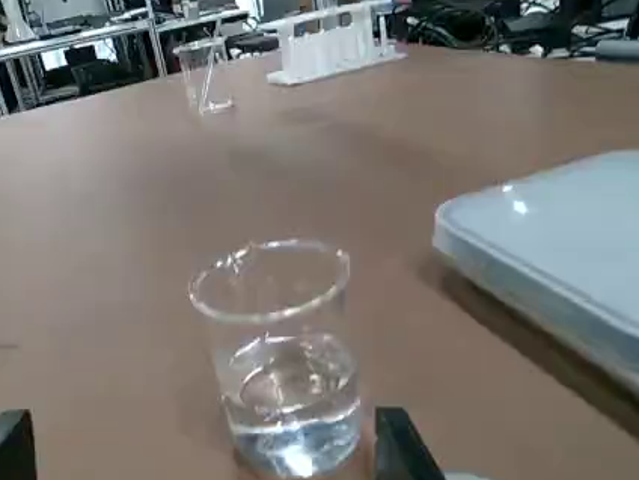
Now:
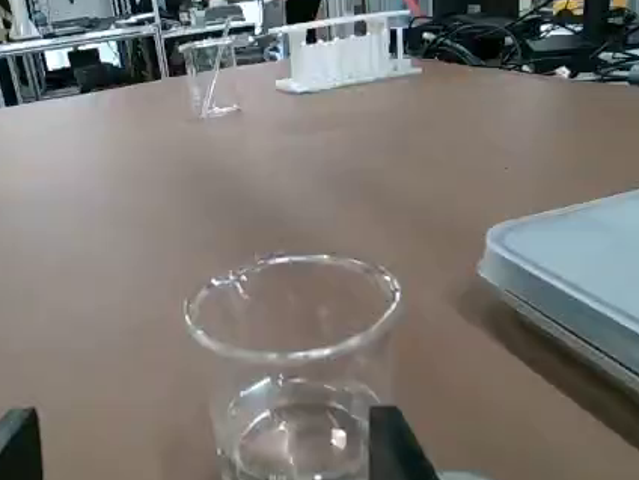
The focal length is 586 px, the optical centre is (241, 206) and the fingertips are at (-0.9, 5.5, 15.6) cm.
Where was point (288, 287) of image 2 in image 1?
[267, 265]
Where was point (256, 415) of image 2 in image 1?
[253, 369]
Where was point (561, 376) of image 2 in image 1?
[512, 334]
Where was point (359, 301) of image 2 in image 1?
[320, 271]
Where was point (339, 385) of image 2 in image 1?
[311, 338]
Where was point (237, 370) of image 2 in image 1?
[228, 325]
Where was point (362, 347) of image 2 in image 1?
[323, 305]
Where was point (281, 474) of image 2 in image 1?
[272, 410]
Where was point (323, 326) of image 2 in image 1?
[294, 292]
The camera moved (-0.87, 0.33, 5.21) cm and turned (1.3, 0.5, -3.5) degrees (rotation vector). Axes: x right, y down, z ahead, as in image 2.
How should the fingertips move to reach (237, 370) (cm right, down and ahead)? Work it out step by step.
Match in image 1: (228, 325)
Lens distortion: small
With the camera's turn undone = (228, 325) rotated by (-1.3, -0.5, 3.5) degrees = (215, 338)
Disparity in y = 338 − 370 = -32 px
Pixels from centre = 338 − 206 = 132 px
Depth = (focal length × move down − pixels from centre × move ahead) ÷ disparity = (586 × 0.33 − 132 × 5.21) ÷ (-32) = (193.38 − 687.72) ÷ (-32) = -494.34 ÷ (-32) = 15.4 cm
Right of the camera = (x − centre x) × depth ÷ focal length = (237 − 241) × 15.4 ÷ 586 = -0.1 cm
Down from the camera = (y − centre y) × depth ÷ focal length = (370 − 206) × 15.4 ÷ 586 = 4.3 cm
Offset = (right, down, depth) − fingertips = (-0.1, 4.3, 15.4) − (-0.9, 5.5, 15.6) = (0.8, -1.2, -0.2) cm
Would the fingertips close on that exact spot? maybe
